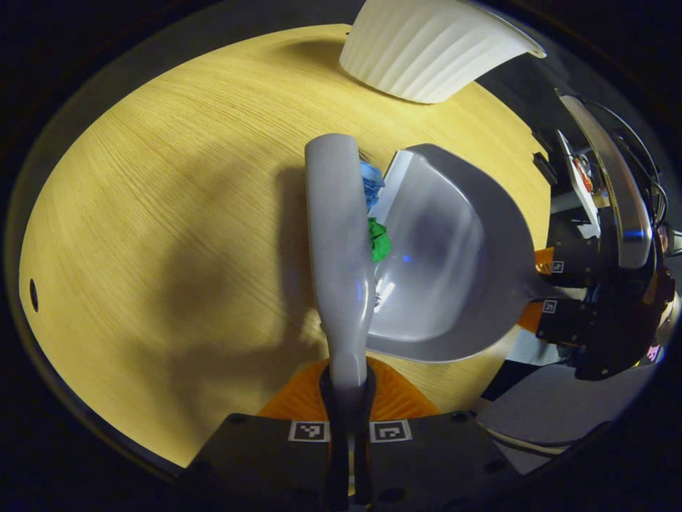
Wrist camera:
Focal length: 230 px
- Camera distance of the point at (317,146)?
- around 0.124 m
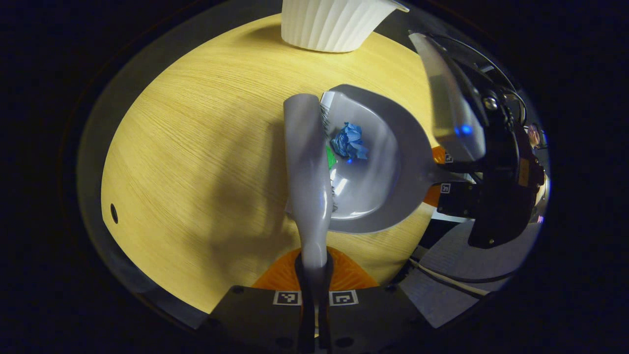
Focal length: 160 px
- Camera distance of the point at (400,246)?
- around 0.228 m
